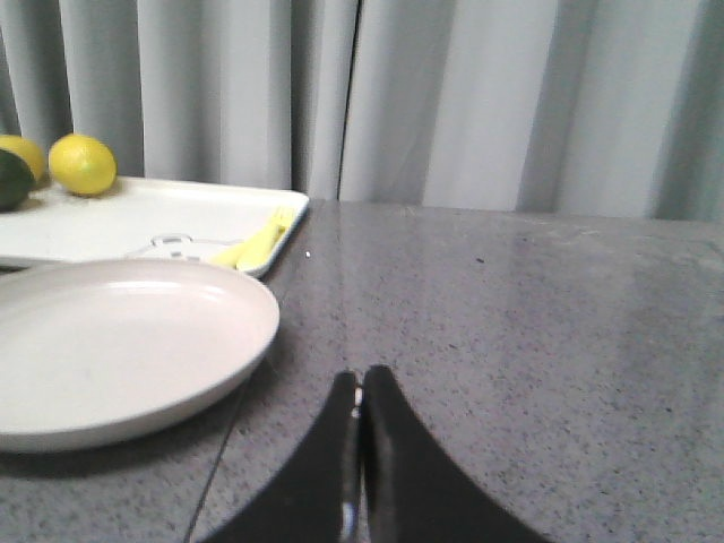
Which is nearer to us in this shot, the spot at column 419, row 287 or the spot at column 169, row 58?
Of the spot at column 419, row 287 and the spot at column 169, row 58, the one in front from the camera's view is the spot at column 419, row 287.
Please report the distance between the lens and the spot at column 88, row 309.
The estimated depth of the spot at column 88, row 309 from the camera is 38.4 cm.
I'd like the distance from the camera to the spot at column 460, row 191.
The estimated depth of the spot at column 460, row 191 from the camera is 68.3 cm.
